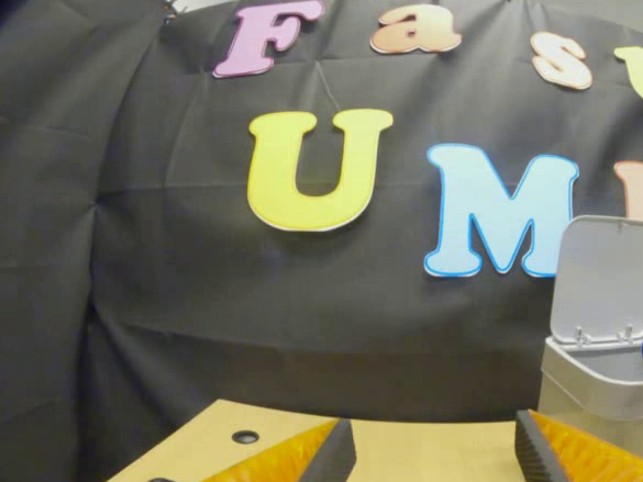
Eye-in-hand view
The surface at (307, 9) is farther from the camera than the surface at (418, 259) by 0.135 metres.
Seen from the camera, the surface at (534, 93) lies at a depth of 0.743 metres.
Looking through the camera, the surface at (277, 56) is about 0.881 metres away.
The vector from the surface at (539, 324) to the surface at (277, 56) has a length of 1.063 metres.
